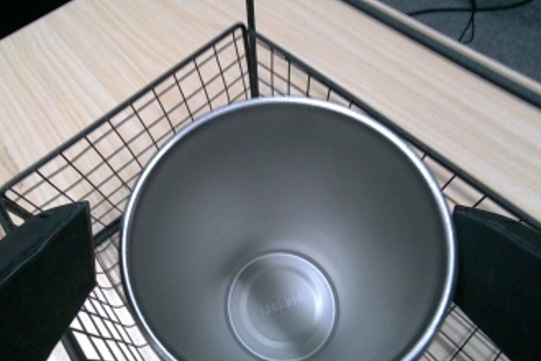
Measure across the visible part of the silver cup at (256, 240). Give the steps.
True size ~ 7.7 cm
Edges: (122, 240), (453, 240)
Apparent size = 453 - 122 = 331 px
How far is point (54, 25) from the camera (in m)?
0.335
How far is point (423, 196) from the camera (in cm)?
8.4
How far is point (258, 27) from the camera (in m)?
0.296
